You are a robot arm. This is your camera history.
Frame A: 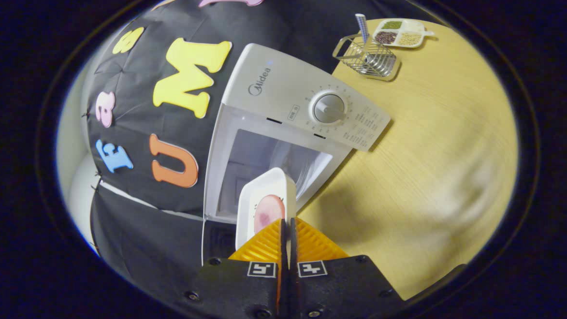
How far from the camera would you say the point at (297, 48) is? 43.0 cm
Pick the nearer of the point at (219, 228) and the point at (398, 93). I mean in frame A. the point at (398, 93)
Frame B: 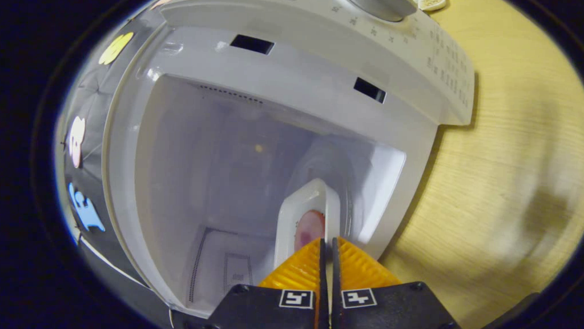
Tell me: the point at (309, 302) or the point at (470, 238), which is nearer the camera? the point at (309, 302)
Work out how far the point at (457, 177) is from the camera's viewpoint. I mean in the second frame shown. 10.2 cm
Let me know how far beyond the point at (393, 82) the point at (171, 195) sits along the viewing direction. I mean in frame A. 53.2 cm
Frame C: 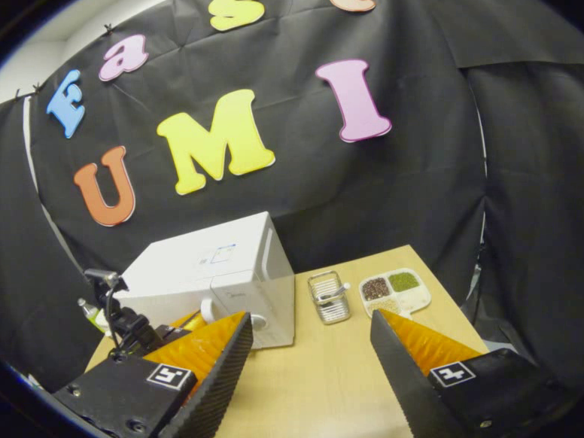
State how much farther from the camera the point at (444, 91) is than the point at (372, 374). 24.7 cm
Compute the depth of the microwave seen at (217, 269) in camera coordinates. 44.3 cm
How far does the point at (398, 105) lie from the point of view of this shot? 65.1 cm
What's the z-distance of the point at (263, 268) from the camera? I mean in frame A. 6.1 cm
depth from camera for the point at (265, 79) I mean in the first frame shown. 13.5 cm
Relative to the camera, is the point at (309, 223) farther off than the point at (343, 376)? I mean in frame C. yes
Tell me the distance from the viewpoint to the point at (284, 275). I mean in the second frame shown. 8.3 cm
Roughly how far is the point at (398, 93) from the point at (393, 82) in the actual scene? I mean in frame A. 3.0 cm
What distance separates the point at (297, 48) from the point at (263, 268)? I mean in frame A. 64.2 cm
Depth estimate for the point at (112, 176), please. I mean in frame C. 74.1 cm
